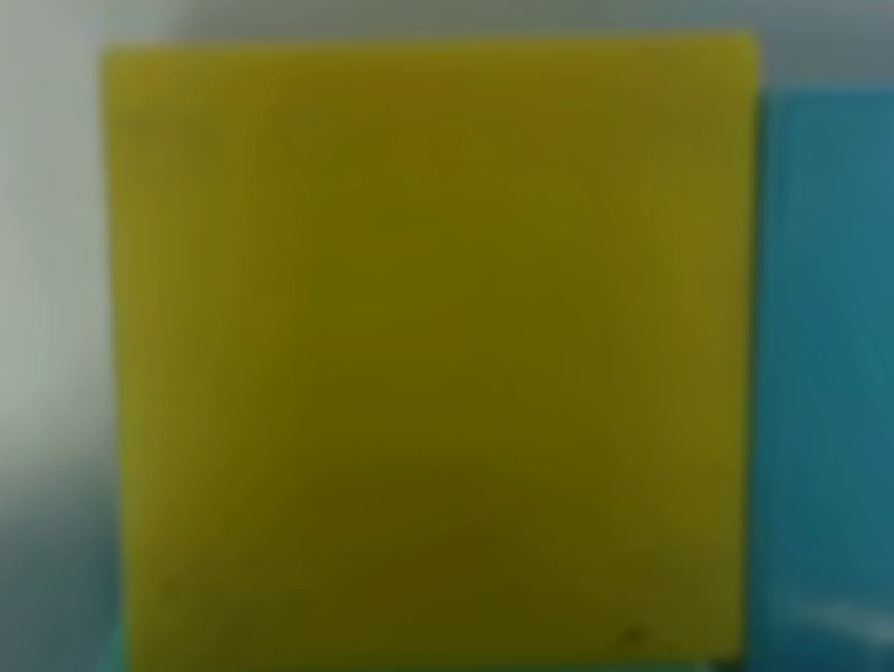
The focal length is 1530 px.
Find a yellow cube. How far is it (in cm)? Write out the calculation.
Position in the image: (430, 281)
Opposite edges: (120, 366), (749, 351)
Apparent size = √((749 - 120)² + (366 - 351)²) = 629 px
True size ≈ 4.2 cm
Depth = focal length × true size / apparent size = 1530 × 4.2 / 629 = 10.2 cm
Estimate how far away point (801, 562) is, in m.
0.106
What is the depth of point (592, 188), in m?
0.101
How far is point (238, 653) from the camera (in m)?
0.106
